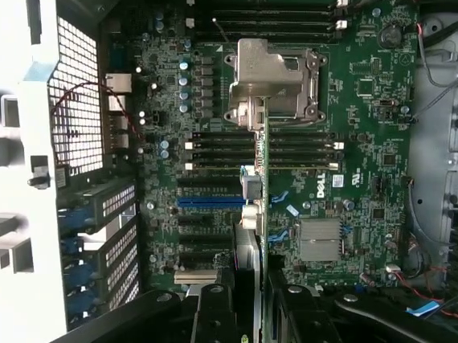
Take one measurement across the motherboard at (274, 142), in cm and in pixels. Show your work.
True span ≈ 27.9 cm
Opposite edges: (140, 142), (408, 142)
Span in the image = 408 - 140 = 268 px
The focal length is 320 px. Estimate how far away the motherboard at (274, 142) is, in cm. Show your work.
Depth = focal length · true span / span in the image = 320 · 27.9 / 268 = 33.3 cm
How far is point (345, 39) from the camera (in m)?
0.315
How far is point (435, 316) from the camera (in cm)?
31.9
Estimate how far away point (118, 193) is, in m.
0.273
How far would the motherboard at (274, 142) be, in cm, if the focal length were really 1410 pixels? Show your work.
Depth = focal length · true span / span in the image = 1410 · 27.9 / 268 = 146.8 cm
